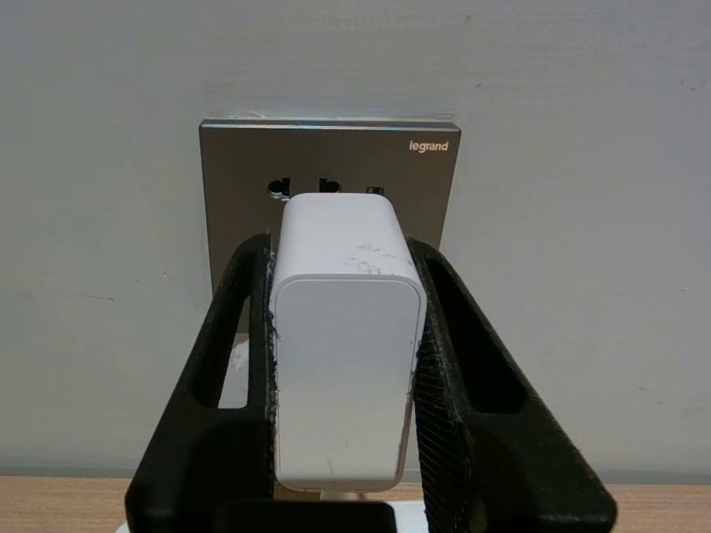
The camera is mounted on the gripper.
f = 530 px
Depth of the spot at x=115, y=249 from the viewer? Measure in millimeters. 177mm
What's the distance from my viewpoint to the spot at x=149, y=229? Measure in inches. 6.9in
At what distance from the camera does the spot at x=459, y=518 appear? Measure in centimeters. 7.3cm
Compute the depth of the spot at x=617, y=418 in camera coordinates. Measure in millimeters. 250mm
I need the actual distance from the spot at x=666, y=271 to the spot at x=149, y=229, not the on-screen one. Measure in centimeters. 19.3cm
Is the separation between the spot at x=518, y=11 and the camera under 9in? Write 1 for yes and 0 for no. 1
